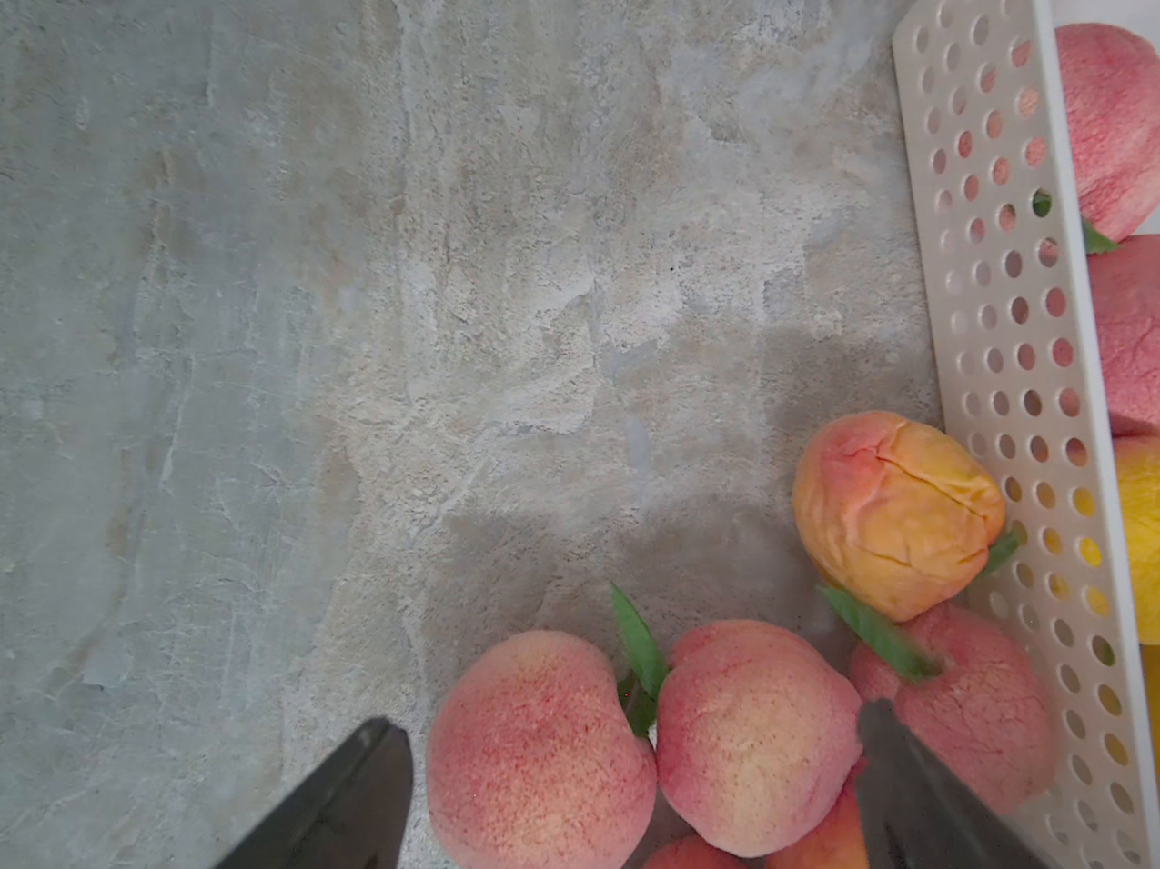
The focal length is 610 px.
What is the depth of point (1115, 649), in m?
0.181
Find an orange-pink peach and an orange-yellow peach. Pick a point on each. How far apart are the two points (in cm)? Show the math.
Orange-pink peach: at (755, 715), depth ≈ 17.9 cm
Orange-yellow peach: at (537, 761), depth ≈ 16.9 cm
Difference across the image ≈ 6.3 cm
Depth difference = 17.9 - 16.9 = 1.0 cm
Straight-line distance = √(difference across the image² + depth difference²) = √(6.3² + 1.0²) = 6.4 cm
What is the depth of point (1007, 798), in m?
0.201
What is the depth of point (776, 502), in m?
0.244
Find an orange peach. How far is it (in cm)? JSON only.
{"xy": [973, 712], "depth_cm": 19.7}
